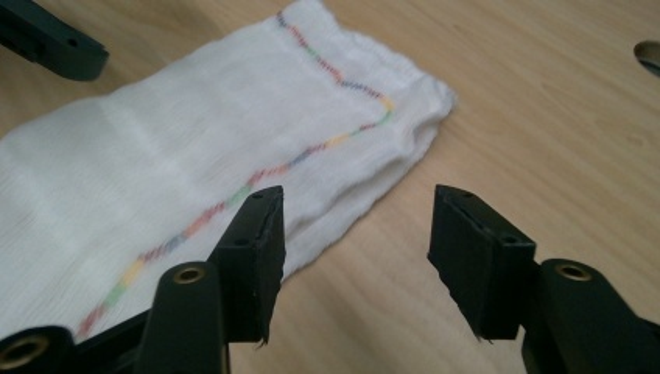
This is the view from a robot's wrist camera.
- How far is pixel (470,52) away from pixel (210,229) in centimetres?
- 20.8 cm
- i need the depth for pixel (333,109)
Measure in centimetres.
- 19.6 cm
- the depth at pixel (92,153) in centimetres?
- 17.1 cm
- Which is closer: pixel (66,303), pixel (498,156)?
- pixel (66,303)
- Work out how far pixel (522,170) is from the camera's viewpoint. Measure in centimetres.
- 18.7 cm
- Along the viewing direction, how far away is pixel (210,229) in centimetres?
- 15.2 cm
